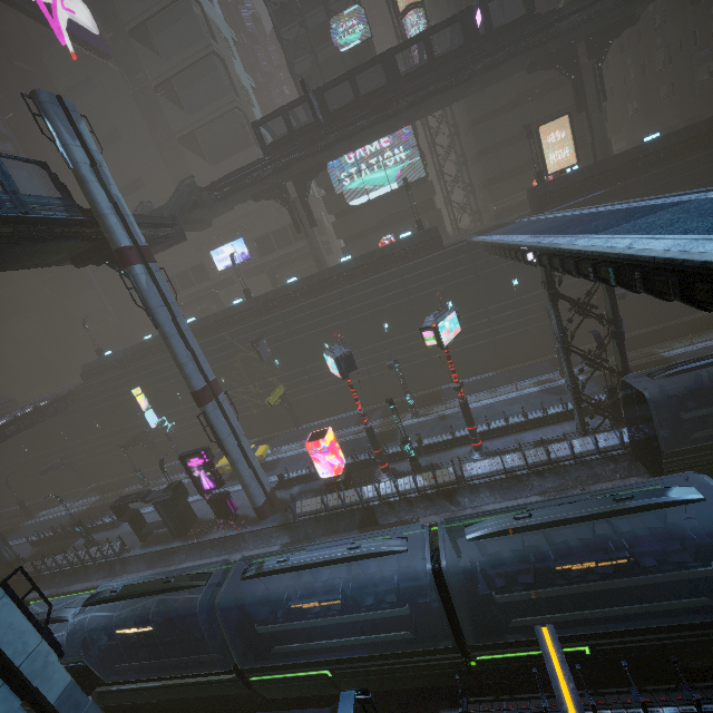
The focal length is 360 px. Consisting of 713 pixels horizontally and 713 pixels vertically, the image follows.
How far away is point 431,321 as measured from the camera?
19828mm

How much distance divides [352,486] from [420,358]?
1417 cm

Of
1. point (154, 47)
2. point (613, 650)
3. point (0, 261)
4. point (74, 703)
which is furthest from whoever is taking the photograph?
point (154, 47)

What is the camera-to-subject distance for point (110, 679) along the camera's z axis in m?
14.1

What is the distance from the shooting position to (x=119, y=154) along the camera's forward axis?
46.5m

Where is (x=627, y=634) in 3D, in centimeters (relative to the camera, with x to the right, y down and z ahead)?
(760, 779, 999)

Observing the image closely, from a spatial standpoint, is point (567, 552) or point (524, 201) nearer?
point (567, 552)

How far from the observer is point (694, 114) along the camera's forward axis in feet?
111

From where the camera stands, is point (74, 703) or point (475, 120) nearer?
point (74, 703)

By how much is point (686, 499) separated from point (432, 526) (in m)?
12.4

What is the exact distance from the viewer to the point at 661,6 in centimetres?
3200

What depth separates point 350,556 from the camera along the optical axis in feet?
39.2

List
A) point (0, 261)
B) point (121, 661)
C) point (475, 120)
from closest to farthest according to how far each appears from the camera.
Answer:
point (121, 661) → point (0, 261) → point (475, 120)

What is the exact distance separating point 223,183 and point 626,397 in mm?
33198

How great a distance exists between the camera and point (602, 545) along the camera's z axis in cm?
1116

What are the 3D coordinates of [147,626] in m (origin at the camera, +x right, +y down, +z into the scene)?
(-7.80, 10.08, 13.30)

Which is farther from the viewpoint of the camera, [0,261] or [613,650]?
[0,261]

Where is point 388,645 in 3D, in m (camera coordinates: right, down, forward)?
(1.11, 10.14, 12.50)

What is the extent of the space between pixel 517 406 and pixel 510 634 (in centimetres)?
1716

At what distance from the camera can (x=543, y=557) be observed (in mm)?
11562

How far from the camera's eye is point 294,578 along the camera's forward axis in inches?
549

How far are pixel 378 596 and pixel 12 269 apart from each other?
80.6ft

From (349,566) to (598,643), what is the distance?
7.81 m
